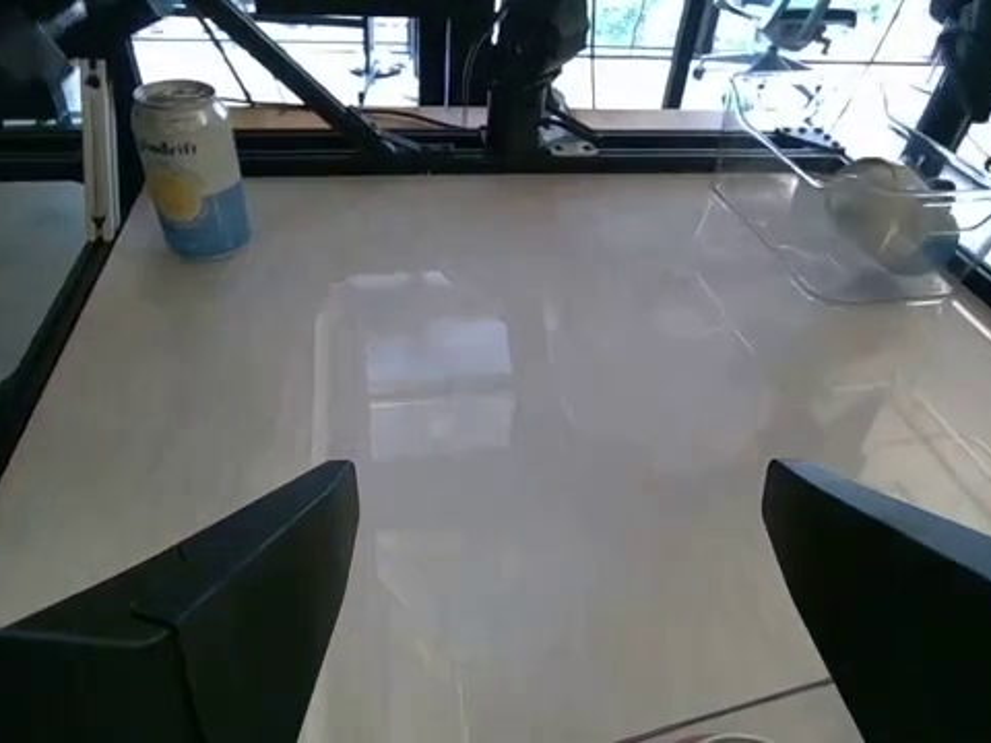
[request] What's the actual width across the can @ 178,114 in mm? Just the number.
[reply] 69
[request] Compute the real length of the can @ 178,114. In mm, please. Just the number.
[reply] 132
[request] Along the viewing direction, how far away is the can @ 178,114 in mm? Just the number.
[reply] 463
